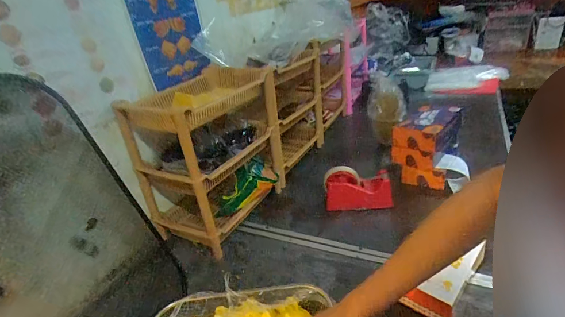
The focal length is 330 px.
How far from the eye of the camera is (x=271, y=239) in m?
0.743

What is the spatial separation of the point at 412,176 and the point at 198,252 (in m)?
0.562

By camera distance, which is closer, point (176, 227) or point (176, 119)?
point (176, 119)

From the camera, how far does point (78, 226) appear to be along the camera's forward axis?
2.052ft

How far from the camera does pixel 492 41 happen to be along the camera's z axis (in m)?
1.777

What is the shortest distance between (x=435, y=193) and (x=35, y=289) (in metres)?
0.859

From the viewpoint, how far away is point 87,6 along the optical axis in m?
0.591

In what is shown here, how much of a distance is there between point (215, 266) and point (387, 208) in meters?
0.421

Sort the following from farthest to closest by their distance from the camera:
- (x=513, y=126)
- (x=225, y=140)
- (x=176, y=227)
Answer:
(x=513, y=126) → (x=225, y=140) → (x=176, y=227)

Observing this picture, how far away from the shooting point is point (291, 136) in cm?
111.7

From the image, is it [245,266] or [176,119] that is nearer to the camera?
[176,119]

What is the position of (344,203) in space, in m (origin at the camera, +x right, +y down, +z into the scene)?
(0.154, 0.110, 0.798)

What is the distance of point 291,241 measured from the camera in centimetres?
72.8

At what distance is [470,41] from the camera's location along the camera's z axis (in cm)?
176.9

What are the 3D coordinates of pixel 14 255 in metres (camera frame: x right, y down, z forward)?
(-0.438, 0.159, 0.554)

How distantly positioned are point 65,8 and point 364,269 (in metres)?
0.709

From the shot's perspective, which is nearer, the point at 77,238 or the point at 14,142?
the point at 14,142

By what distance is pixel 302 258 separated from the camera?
677mm

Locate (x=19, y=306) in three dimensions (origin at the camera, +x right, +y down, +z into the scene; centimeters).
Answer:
(-43.7, 24.7, 56.3)

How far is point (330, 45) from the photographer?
115.4cm

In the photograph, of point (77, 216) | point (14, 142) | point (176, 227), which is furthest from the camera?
point (176, 227)

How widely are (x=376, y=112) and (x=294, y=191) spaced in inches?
14.89

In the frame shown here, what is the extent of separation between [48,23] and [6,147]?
0.212 meters
